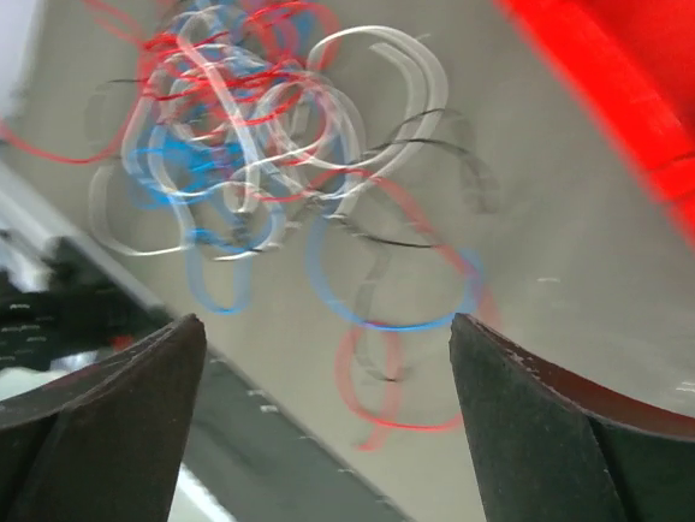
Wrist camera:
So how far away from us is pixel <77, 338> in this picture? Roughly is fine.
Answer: 16 in
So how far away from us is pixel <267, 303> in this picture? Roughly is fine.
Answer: 15 in
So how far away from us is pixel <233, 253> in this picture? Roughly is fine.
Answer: 15 in
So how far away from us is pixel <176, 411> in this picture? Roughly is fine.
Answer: 5 in
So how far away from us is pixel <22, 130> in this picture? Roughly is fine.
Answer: 20 in
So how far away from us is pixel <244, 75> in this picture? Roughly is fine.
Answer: 14 in
